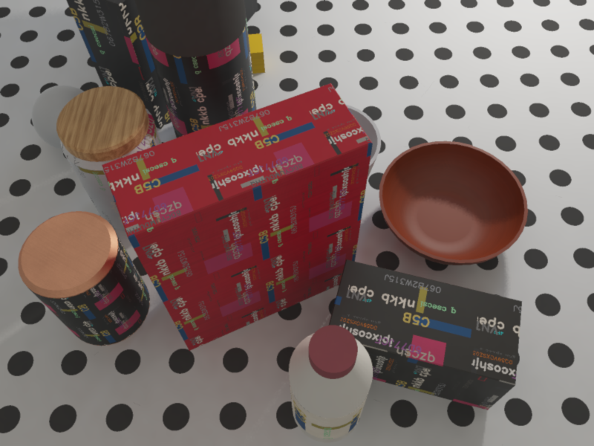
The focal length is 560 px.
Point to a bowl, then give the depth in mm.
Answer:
[453, 203], 563 mm

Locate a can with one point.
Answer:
(85,277)

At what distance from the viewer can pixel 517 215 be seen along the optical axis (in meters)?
0.53

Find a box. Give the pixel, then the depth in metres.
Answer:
(246, 211), 0.356 metres

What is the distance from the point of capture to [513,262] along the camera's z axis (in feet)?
1.75

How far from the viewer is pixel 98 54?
563 mm

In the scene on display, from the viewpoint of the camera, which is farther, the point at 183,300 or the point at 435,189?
the point at 435,189

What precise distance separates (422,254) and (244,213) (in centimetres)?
20.2

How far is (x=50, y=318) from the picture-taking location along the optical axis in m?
0.51

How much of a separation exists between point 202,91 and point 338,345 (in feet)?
0.87

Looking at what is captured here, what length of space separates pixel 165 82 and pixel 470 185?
1.018 ft

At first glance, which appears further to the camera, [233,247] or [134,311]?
[134,311]

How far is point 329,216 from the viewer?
409 millimetres

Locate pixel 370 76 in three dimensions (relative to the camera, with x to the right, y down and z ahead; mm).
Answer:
(87, -172, 663)

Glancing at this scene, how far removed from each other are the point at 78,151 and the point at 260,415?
0.853 feet

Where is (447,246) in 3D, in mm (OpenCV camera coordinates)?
(143, 22, 537)

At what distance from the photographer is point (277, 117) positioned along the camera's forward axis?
36.9 cm

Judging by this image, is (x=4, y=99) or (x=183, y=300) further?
(x=4, y=99)

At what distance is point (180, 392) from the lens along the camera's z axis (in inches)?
18.64

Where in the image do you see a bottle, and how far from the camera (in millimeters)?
(329, 383), 353 millimeters

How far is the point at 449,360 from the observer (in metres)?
0.41
